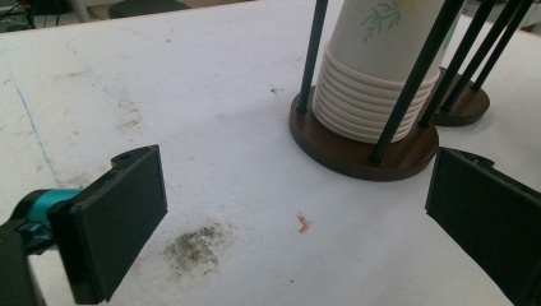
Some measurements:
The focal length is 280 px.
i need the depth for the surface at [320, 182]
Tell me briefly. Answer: Estimated at 16.9 cm.
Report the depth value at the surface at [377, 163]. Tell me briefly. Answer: Depth: 16.8 cm.
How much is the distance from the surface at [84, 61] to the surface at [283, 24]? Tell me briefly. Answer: roughly 25.1 cm
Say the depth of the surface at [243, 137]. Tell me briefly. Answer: Looks like 19.6 cm.
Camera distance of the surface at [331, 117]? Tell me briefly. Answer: Somewhere near 18.3 cm.
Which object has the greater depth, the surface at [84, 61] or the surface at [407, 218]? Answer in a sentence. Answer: The surface at [84, 61] is more distant.
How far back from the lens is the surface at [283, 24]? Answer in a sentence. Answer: It's 38.8 cm away.
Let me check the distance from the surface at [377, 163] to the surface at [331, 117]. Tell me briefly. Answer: ~4.2 cm
